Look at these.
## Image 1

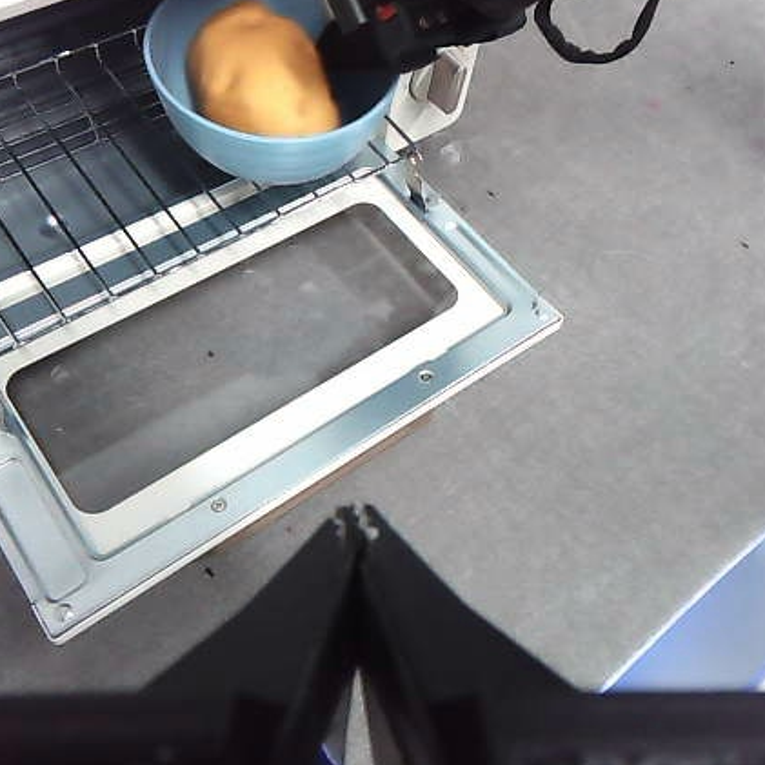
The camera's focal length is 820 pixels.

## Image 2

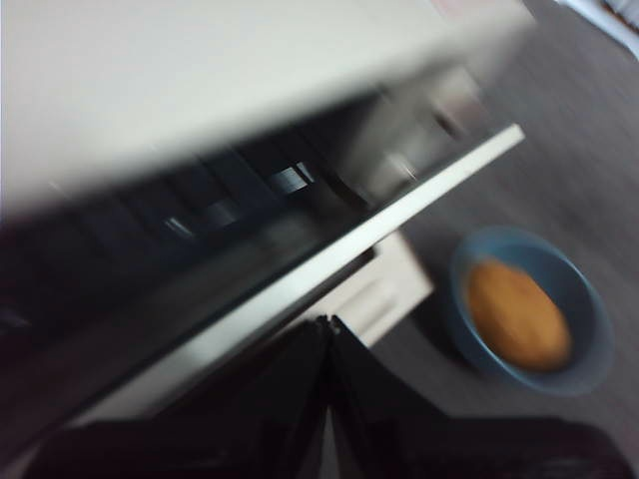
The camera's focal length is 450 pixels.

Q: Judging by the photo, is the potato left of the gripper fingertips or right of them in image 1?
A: Left
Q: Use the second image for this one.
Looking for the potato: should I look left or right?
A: Right
